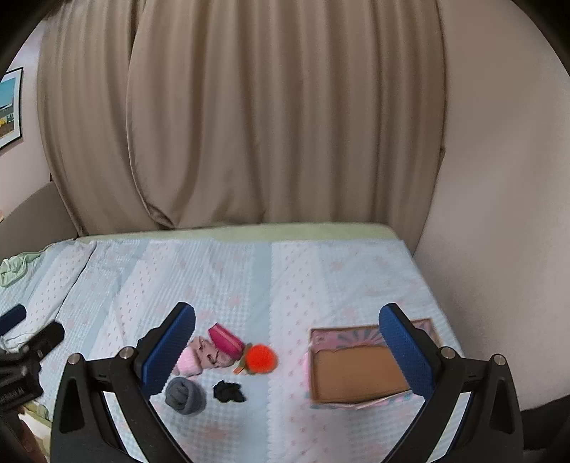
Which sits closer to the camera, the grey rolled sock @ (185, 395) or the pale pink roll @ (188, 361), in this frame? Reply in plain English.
The closer one is the grey rolled sock.
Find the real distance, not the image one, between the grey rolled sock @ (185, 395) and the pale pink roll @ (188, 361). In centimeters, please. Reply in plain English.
They're about 10.8 cm apart.
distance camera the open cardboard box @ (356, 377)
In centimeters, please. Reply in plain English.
Around 41.7 cm.
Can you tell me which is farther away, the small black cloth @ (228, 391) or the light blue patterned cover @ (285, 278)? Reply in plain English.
The light blue patterned cover lies farther out.
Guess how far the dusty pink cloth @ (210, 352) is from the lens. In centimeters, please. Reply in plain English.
It's roughly 46.6 cm from the lens.
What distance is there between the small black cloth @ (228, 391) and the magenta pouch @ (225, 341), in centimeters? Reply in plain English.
About 12.4 cm, straight-line.
